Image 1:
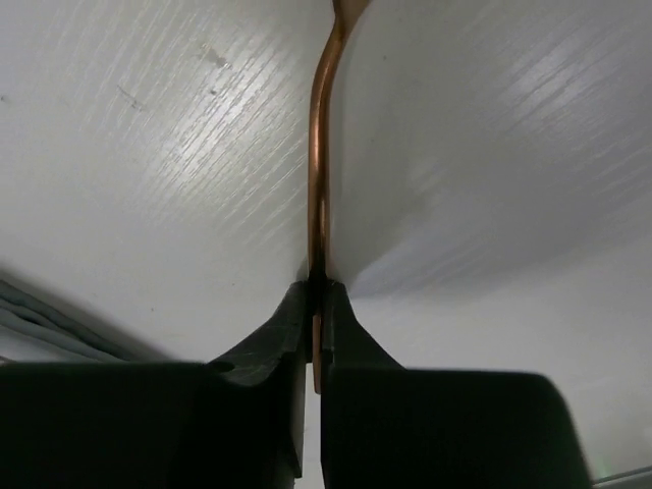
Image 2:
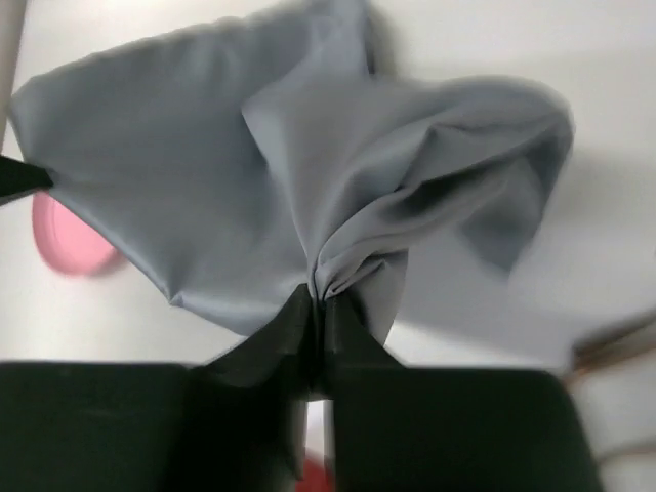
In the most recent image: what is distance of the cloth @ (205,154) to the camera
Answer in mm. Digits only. 333
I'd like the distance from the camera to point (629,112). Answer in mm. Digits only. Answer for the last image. 293
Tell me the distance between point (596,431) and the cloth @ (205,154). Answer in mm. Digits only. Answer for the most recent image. 361
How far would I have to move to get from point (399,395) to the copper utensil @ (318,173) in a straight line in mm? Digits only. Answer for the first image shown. 94
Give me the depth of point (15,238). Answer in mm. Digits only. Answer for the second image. 594
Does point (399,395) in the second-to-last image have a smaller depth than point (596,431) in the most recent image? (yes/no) Yes
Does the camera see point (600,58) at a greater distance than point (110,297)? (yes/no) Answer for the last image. No
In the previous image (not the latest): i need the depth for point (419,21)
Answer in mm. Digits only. 95
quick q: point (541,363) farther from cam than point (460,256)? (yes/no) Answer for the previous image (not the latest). Yes
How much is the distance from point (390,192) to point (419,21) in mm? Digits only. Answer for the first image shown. 47
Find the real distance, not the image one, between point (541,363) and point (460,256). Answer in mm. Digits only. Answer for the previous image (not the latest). 71
